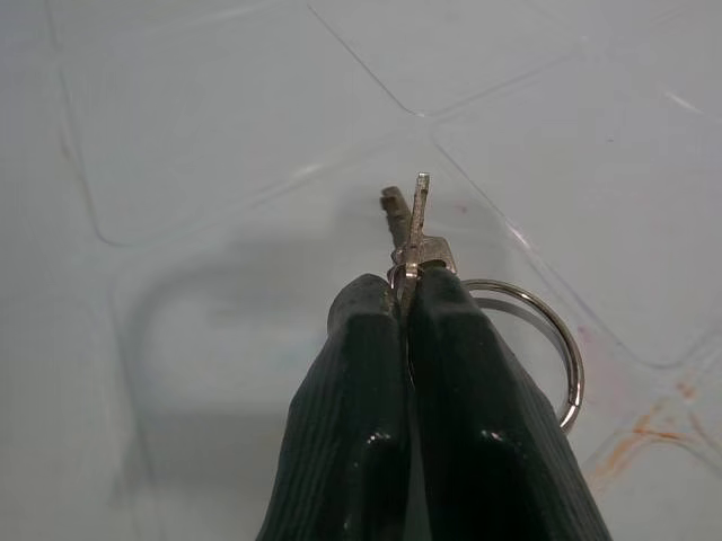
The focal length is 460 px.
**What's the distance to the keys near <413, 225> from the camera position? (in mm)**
The z-distance from the camera to the keys near <413, 225> is 131 mm.

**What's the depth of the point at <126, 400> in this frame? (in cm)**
From where the picture was taken, the point at <126, 400> is about 10.3 cm away.

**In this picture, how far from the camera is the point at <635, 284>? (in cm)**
Looking through the camera, the point at <635, 284> is about 12.5 cm away.

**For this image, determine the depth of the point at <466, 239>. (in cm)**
In this image, the depth of the point at <466, 239> is roughly 13.1 cm.

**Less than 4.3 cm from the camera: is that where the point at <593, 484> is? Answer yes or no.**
No.

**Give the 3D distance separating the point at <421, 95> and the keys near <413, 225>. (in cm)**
distance from the point at <421, 95> to the keys near <413, 225> is roughly 7.0 cm

